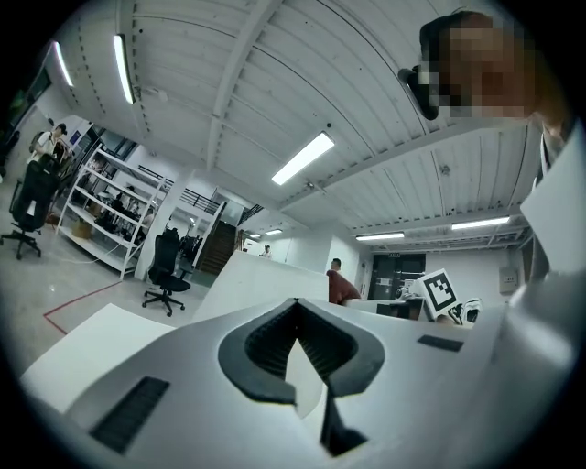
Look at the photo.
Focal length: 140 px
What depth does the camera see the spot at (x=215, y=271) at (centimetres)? roughly 464.3 centimetres
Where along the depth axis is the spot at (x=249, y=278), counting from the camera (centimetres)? roughly 15.0 centimetres
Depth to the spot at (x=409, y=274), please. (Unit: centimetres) roughly 336.6 centimetres
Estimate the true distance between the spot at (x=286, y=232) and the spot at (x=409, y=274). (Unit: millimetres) roughly 4431 millimetres
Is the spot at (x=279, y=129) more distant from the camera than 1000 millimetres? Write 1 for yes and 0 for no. 1
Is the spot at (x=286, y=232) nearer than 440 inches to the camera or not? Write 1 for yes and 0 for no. 1
